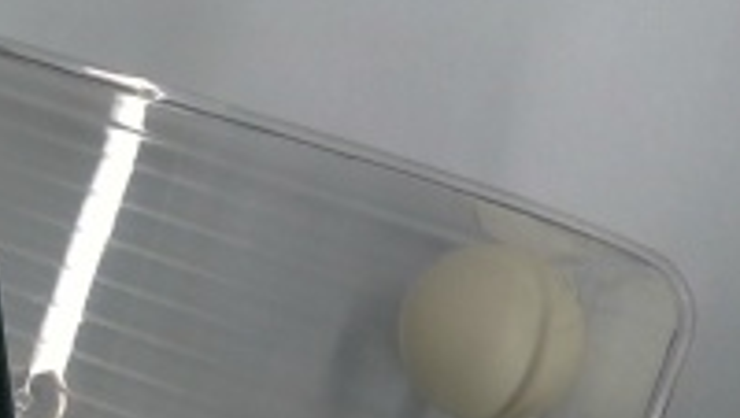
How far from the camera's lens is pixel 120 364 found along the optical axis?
0.211m

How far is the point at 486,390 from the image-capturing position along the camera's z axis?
0.165m

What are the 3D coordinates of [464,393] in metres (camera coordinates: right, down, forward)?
(0.019, 0.039, 0.167)

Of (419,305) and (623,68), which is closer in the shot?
(419,305)

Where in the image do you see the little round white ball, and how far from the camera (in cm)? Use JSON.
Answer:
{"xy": [493, 338], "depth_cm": 16.4}

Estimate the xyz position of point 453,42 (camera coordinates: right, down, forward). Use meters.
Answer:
(0.021, -0.043, 0.211)

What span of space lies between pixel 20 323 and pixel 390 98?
4.59 inches

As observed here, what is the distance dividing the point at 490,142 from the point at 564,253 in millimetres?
34

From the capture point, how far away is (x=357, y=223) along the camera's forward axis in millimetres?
210

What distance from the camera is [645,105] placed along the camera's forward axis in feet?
0.685

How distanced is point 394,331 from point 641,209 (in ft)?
0.231

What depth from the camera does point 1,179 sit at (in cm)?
21.3

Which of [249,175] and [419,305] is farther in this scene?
[249,175]

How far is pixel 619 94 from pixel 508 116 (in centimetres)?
2.8

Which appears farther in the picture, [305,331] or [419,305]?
[305,331]

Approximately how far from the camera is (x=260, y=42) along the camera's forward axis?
0.213m

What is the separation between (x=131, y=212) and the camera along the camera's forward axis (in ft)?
0.695

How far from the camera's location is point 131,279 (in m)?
0.211
